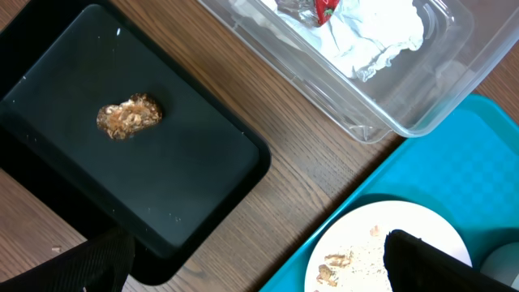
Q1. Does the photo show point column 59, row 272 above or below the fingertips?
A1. below

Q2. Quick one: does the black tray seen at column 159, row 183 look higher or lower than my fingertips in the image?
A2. higher

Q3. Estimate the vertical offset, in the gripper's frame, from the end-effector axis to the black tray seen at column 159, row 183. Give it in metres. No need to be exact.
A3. 0.09 metres down

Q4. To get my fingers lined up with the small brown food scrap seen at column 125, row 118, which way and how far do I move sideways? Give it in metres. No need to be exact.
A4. 0.14 metres to the left

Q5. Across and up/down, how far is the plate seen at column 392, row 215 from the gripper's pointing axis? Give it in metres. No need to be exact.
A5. 0.15 metres to the right, 0.13 metres down

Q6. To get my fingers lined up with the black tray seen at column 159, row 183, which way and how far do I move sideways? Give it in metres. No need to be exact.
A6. 0.11 metres to the left

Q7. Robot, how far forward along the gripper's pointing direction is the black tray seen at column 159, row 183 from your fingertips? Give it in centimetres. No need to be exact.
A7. 17 centimetres

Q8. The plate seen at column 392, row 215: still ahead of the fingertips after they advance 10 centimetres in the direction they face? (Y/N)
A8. Y

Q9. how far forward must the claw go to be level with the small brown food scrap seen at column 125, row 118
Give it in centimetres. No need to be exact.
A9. 18 centimetres

